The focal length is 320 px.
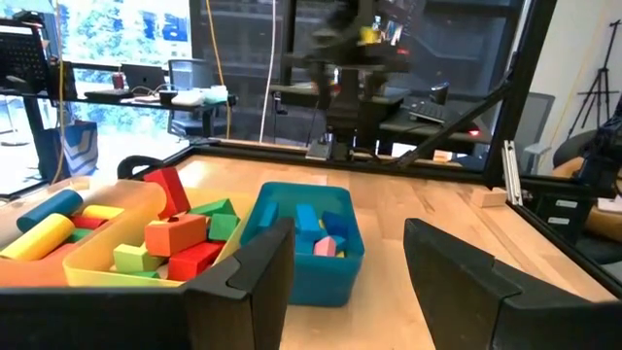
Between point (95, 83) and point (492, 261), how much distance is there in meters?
3.001

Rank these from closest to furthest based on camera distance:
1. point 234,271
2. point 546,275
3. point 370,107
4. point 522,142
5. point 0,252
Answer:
1. point 234,271
2. point 0,252
3. point 546,275
4. point 370,107
5. point 522,142

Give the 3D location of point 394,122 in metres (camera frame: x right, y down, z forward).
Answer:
(0.266, -0.184, 1.044)

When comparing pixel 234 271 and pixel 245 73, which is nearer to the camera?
pixel 234 271

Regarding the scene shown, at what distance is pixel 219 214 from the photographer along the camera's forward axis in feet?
1.240

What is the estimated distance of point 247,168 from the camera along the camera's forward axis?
0.713 meters

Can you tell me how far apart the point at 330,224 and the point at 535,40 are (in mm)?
574

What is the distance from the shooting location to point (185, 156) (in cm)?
74.3

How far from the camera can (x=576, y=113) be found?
2.748 m

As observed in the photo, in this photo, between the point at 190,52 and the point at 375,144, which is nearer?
the point at 375,144

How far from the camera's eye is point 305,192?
1.541 feet

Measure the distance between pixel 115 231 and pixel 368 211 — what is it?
0.380 metres

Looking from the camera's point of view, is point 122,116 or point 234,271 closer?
point 234,271

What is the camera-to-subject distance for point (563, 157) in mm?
1178

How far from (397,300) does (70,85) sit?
243.6cm

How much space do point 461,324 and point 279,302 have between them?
1.75 inches

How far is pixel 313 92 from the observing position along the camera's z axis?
1095 mm

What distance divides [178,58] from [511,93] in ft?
10.012

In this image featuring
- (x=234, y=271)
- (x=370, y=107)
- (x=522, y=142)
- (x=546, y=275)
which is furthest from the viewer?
(x=522, y=142)

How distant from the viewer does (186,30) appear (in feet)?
9.635

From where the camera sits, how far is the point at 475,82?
9.171 feet

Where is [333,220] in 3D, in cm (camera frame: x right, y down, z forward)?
(2.7, 5.8, 43.6)

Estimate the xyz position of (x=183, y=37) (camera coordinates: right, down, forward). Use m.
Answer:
(-1.236, -1.332, 2.955)
